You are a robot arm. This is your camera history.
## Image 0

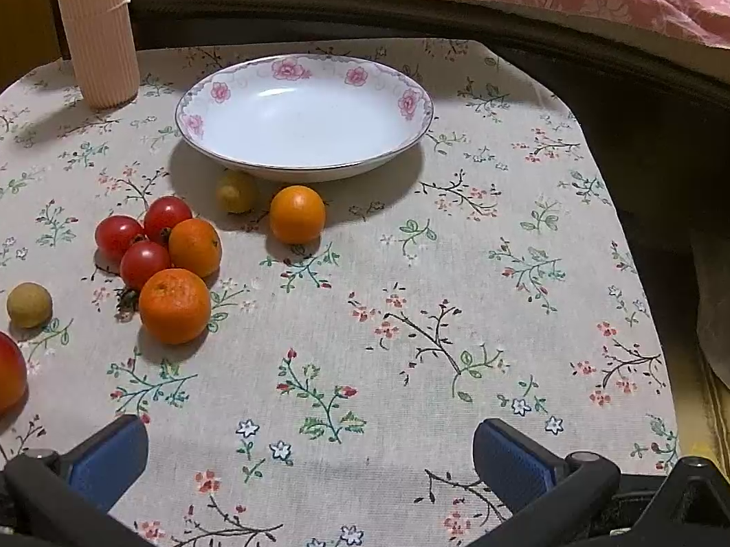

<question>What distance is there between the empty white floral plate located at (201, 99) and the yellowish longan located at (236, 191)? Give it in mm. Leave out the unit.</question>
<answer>119</answer>
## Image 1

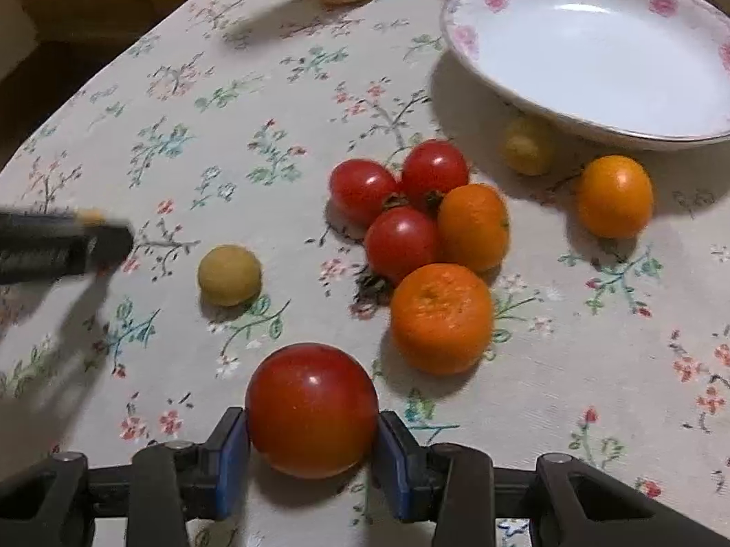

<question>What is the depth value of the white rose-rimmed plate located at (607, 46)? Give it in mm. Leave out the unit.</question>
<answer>230</answer>
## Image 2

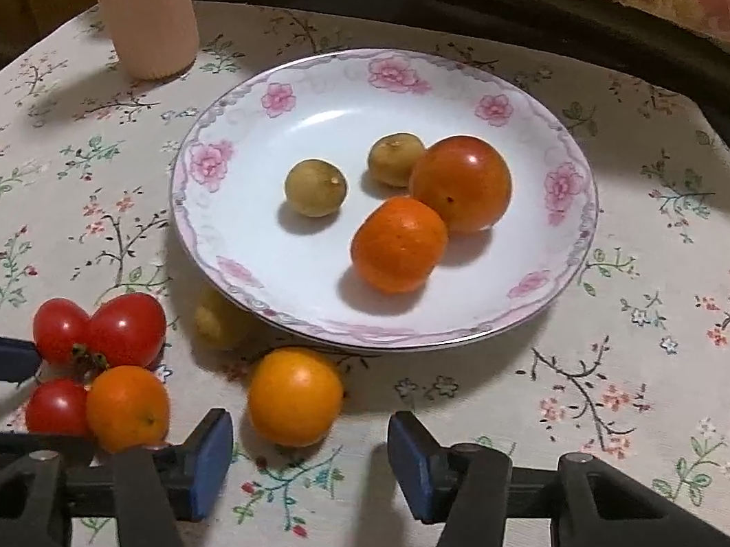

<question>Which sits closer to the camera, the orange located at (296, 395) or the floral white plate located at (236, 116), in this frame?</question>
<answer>orange</answer>
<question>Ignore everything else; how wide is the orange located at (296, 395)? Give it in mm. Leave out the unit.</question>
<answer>32</answer>
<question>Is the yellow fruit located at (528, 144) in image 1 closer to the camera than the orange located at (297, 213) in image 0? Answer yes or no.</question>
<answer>Yes.</answer>
